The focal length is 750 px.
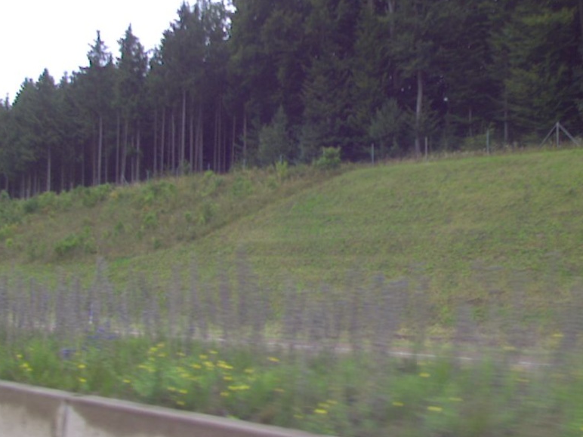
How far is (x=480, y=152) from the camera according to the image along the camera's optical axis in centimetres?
5717

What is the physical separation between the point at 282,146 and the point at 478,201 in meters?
32.8

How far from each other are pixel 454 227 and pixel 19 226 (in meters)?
52.9

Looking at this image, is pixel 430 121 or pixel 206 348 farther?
pixel 430 121

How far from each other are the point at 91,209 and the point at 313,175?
2865 cm

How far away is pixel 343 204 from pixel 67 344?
142 feet

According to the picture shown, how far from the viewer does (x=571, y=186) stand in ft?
128

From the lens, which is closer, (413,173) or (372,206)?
(372,206)

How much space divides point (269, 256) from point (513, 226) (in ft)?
46.7

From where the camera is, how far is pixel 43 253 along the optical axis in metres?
63.1

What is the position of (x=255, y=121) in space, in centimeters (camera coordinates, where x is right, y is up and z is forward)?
(-361, 961, 7755)

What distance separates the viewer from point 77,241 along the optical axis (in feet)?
210

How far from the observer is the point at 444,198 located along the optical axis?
43954mm

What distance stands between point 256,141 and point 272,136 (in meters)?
4.93

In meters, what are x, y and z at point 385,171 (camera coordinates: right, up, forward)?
(6.83, 3.26, 55.05)

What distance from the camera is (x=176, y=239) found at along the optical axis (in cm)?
5316

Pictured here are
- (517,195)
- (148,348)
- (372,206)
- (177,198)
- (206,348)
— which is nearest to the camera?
(206,348)

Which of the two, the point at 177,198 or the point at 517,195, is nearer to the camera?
the point at 517,195

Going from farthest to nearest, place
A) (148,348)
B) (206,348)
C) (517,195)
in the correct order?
(517,195) > (148,348) > (206,348)

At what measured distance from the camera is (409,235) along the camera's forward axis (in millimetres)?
39763

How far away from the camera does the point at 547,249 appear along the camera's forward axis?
32487mm

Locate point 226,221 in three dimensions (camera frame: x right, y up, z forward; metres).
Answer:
(-4.67, -0.21, 54.19)

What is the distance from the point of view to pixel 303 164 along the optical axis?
6918 cm
